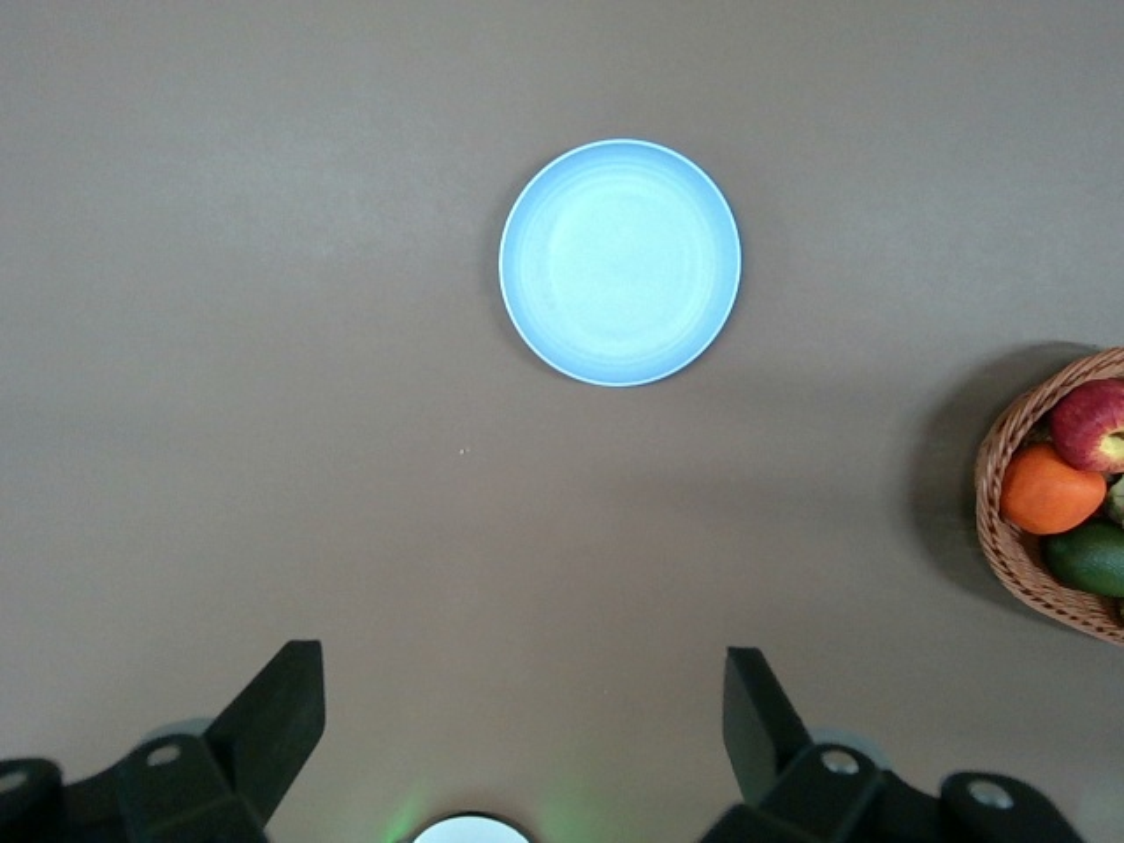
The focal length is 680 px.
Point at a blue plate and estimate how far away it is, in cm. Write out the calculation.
Position in the image: (622, 262)
Edges: (596, 383), (645, 140)
Apparent size = sqrt((645 - 596)**2 + (383 - 140)**2) = 248 px
True size ~ 19.9 cm
Depth = focal length * true size / apparent size = 680 * 19.9 / 248 = 54.6 cm
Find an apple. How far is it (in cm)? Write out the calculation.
Position in the image: (1093, 425)
Edges: (1086, 381), (1086, 471)
Apparent size = 471 - 381 = 90 px
True size ~ 7.0 cm
Depth = focal length * true size / apparent size = 680 * 7.0 / 90 = 52.9 cm
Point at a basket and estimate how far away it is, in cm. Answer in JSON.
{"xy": [1019, 527], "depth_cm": 60.1}
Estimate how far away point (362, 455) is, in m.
0.620
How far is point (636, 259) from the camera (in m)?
0.575
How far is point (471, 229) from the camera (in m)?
0.576
